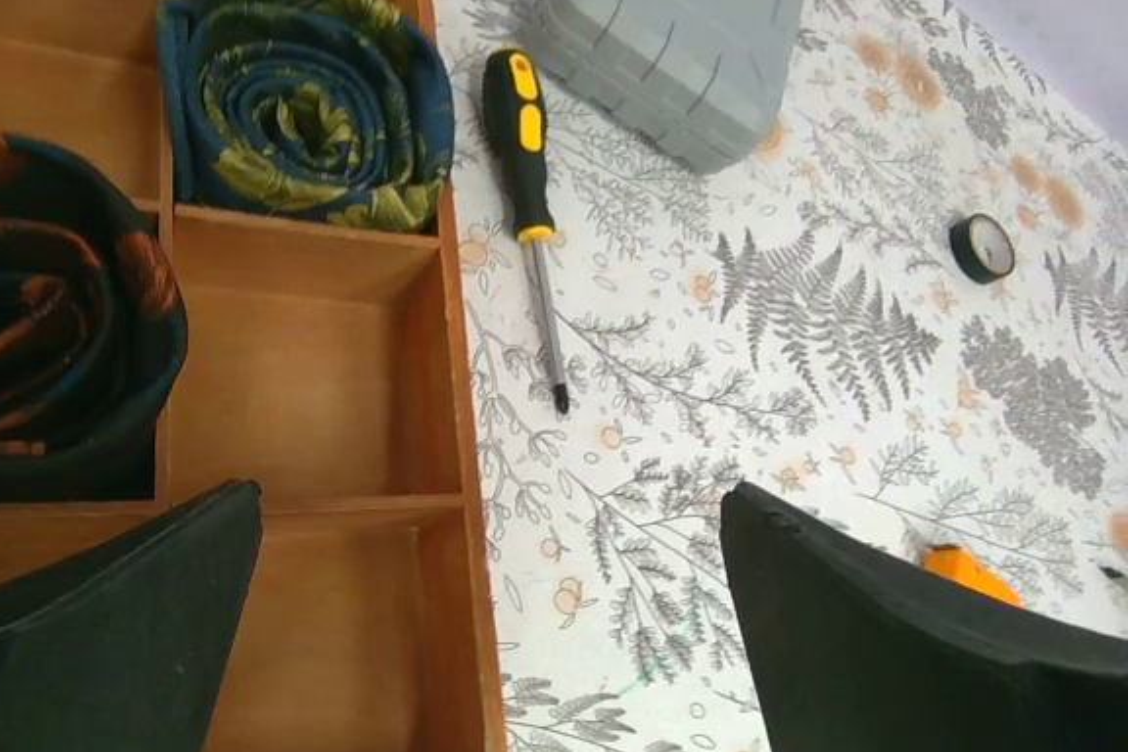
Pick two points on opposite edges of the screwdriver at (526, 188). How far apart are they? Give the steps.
Actual size ≈ 15.3 cm
Endpoints: (503, 50), (564, 413)
Size in pixels = sqrt((564 - 503)^2 + (413 - 50)^2) = 368 px
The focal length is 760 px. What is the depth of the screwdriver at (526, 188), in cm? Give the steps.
Depth = focal length * actual size / size in pixels = 760 * 15.3 / 368 = 31.6 cm
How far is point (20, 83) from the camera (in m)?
0.245
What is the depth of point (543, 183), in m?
0.314
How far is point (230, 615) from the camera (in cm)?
13.4
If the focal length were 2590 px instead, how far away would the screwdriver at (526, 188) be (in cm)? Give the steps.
Depth = focal length * actual size / size in pixels = 2590 * 15.3 / 368 = 107.7 cm
